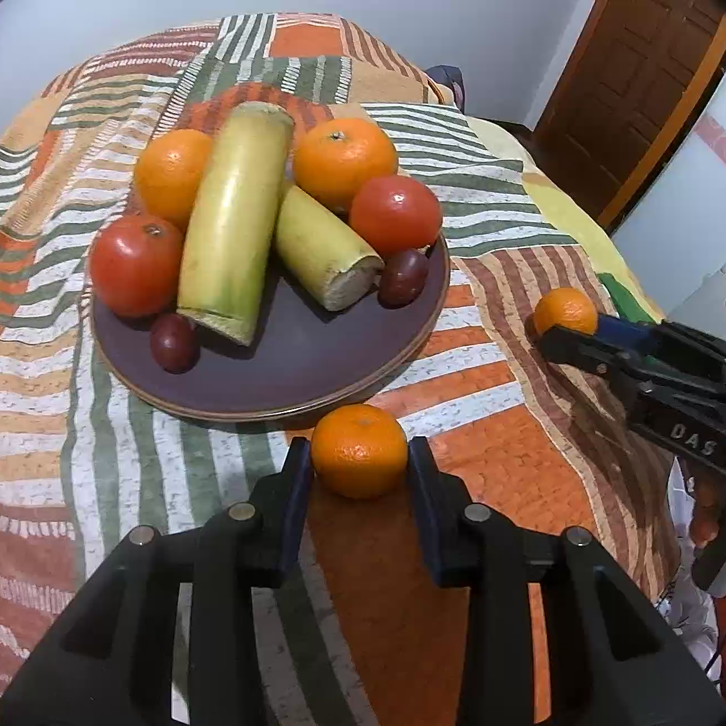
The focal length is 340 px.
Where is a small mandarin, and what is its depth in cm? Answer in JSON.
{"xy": [359, 450], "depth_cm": 10.7}
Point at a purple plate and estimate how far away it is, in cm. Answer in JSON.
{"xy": [305, 363], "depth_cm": 14.5}
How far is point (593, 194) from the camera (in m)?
1.432
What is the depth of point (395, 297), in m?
0.155
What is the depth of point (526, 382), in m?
0.165
